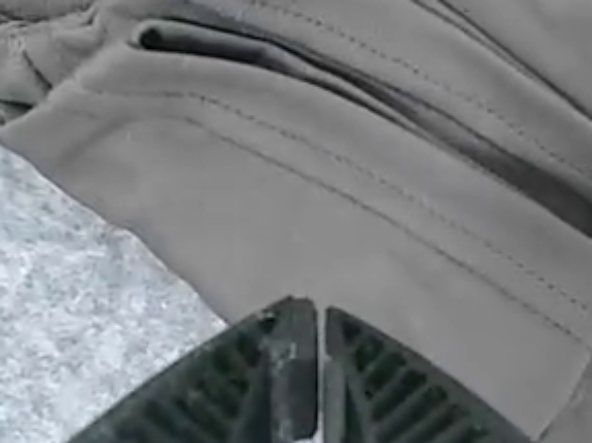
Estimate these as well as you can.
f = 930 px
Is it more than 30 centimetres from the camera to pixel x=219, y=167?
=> No
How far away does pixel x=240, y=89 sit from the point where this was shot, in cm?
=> 17.7 centimetres
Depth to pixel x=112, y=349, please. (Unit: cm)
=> 21.7 centimetres
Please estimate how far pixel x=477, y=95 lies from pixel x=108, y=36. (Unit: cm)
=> 7.0 centimetres
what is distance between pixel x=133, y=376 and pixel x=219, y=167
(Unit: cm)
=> 6.2 centimetres
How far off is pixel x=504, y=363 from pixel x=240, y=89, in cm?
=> 8.0 centimetres
